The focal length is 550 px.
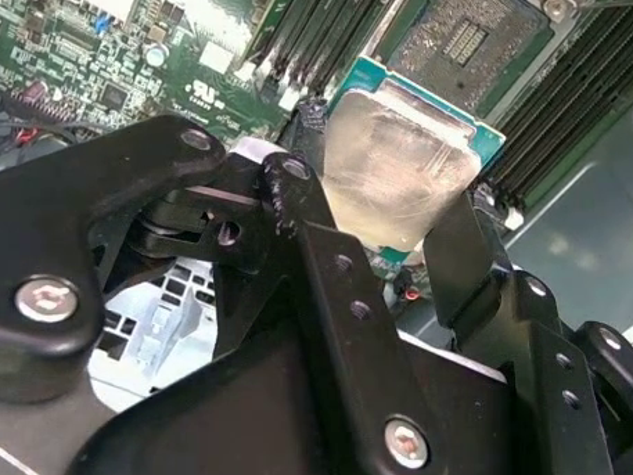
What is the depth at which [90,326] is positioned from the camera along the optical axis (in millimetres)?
63

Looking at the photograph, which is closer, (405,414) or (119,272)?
(405,414)

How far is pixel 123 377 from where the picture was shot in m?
0.286

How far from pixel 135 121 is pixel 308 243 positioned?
223 mm

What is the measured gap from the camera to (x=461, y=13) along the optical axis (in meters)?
0.235

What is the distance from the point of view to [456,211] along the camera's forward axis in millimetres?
147

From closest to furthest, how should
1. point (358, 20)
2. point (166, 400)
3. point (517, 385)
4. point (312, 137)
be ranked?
point (166, 400) → point (517, 385) → point (312, 137) → point (358, 20)

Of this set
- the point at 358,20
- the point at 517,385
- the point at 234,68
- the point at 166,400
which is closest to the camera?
the point at 166,400

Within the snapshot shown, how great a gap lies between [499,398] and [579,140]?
221mm

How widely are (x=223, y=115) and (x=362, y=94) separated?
0.160 m

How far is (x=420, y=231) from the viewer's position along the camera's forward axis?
6.14 inches

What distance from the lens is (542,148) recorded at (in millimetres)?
273

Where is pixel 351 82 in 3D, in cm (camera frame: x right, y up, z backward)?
(0.9, 3.8, -13.3)

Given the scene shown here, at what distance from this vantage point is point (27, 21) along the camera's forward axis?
0.831 feet

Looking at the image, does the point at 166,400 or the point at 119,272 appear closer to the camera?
the point at 166,400

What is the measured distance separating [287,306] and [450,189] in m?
0.073

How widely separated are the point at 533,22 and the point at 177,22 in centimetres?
16.1

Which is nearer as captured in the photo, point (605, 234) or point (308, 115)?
point (308, 115)

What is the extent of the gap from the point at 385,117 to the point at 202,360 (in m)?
0.177

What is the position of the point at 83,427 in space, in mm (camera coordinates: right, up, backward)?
(-25, -21, -62)

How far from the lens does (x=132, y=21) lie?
25.1 cm

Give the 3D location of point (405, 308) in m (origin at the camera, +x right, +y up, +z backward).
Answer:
(0.060, -0.047, -0.371)

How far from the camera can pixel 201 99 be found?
0.898 ft
